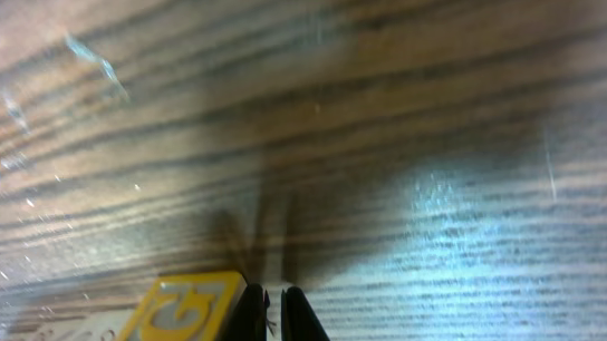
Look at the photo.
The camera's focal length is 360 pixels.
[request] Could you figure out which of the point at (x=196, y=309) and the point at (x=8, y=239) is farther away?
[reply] point at (x=8, y=239)
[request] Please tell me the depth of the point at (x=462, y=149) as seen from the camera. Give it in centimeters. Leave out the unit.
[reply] 7.2
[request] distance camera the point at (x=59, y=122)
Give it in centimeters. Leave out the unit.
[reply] 8.6
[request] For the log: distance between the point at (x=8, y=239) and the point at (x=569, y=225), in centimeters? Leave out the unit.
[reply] 16.0
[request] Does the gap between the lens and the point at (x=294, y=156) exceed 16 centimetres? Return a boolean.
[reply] false
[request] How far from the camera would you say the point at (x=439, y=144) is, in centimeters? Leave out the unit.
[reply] 7.2
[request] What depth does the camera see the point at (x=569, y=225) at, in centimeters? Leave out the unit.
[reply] 7.6
